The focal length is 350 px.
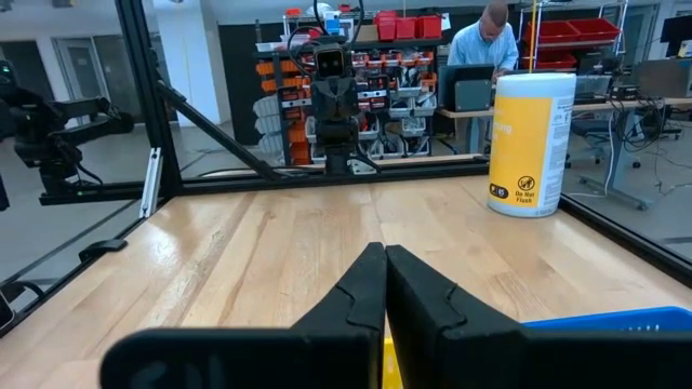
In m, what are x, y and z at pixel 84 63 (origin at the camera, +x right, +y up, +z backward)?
(-2.996, 1.533, -3.969)

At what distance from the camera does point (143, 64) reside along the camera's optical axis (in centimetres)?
65.7

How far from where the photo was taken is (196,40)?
4.389 meters

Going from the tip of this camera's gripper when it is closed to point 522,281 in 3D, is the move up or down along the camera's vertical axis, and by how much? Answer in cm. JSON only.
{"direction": "down", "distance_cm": 7.5}

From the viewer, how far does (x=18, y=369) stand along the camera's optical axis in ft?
1.046

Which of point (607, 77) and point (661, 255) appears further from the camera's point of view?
point (607, 77)

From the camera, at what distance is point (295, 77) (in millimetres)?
2516

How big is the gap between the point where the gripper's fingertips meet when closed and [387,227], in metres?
0.442

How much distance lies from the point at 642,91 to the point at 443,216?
96.21 inches

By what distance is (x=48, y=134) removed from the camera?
0.691 meters

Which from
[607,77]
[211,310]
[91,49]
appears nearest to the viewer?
[211,310]

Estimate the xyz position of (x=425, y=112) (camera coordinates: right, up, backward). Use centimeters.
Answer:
(46.7, 52.5, -217.1)

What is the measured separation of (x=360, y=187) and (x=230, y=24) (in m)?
4.099

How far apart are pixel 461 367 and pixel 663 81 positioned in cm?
286.9

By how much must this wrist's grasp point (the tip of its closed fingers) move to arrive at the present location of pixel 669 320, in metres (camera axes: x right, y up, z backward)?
(0.216, -0.068, -0.140)

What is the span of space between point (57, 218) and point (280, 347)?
3.705 meters

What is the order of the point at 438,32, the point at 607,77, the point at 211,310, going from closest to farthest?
the point at 211,310, the point at 438,32, the point at 607,77

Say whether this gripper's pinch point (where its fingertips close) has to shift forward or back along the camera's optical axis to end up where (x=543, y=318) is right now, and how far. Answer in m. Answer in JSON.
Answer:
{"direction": "forward", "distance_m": 0.231}

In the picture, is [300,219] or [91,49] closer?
[300,219]

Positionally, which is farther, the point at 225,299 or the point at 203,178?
the point at 203,178

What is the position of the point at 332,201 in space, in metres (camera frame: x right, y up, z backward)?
(-0.032, -0.006, -0.669)

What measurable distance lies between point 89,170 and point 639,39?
18.318 feet

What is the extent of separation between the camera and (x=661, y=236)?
2.072 m

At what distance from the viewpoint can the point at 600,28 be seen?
12.491 ft

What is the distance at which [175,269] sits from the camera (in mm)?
467

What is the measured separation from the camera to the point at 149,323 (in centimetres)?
36.5

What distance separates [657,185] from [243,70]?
4171mm
